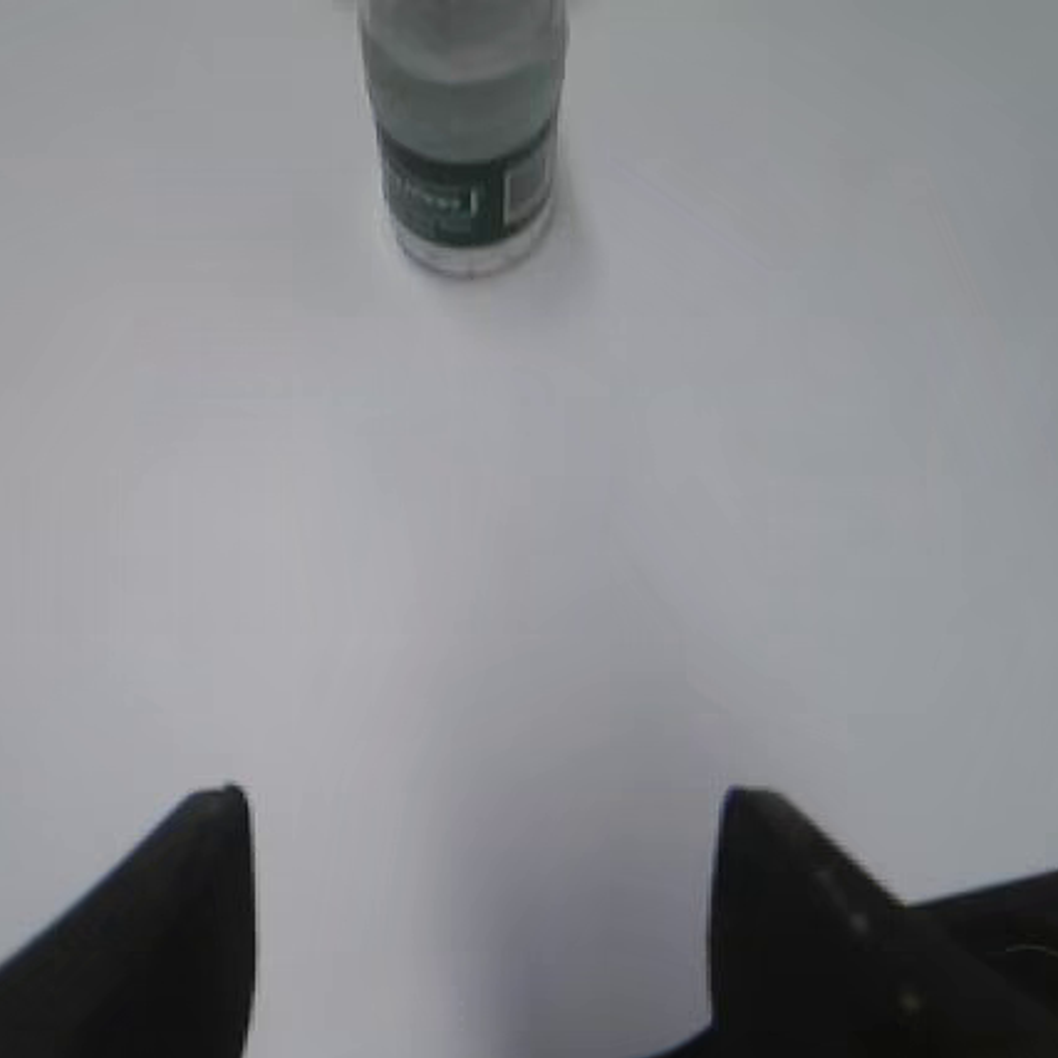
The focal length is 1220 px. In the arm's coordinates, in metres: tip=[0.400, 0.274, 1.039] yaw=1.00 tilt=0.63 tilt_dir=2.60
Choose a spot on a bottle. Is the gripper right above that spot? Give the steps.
Bottle: at (464, 73)
Going straight down, the gripper lands at: (477, 880)
Error right in the picture ~ -0.006 m
Error up in the picture ~ 0.211 m
Picture right, in the arm's axes = (cos(yaw), sin(yaw)) = (cos(1.00), sin(1.00)) = (0.540, 0.841)
Picture up, in the arm's axes = (-sin(yaw), cos(yaw)) = (-0.841, 0.540)
Move = error right * picture right + error up * picture up = -0.006 * (0.540, 0.841) + 0.211 * (-0.841, 0.540) = (-0.181, 0.109) m
Target = tip + move = (0.400, 0.274) + (-0.181, 0.109) = (0.219, 0.383) m
Distance to move = sqrt((-0.181)**2 + 0.109**2) = 0.211 m
Lined up (within 0.02 m)? 0.211 >= 0.02, so no
